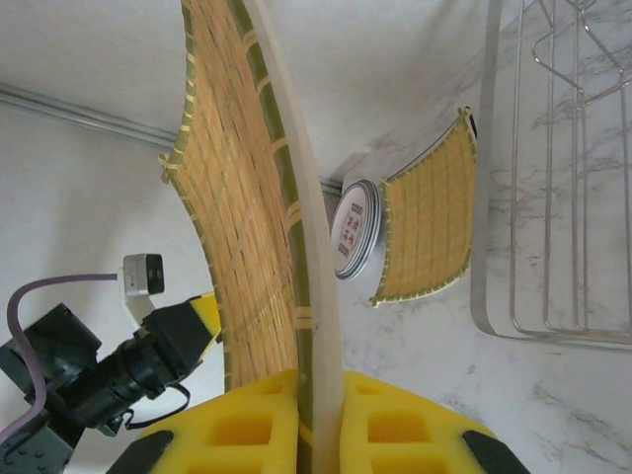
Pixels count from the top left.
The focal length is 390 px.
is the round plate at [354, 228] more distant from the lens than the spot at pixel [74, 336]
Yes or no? Yes.
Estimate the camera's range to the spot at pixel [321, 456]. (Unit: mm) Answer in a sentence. The camera is separated from the spot at pixel [321, 456] by 68mm.
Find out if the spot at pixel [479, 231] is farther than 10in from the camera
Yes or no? Yes.
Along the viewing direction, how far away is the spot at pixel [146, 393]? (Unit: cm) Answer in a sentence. The distance between the lens and the spot at pixel [146, 393] is 36.9cm.
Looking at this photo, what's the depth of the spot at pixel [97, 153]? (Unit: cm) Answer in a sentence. The spot at pixel [97, 153] appears at a camera distance of 83.4cm.
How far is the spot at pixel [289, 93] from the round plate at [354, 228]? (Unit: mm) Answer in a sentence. Measured in 3D, the distance from the spot at pixel [289, 93] to the round plate at [354, 228] is 670mm.
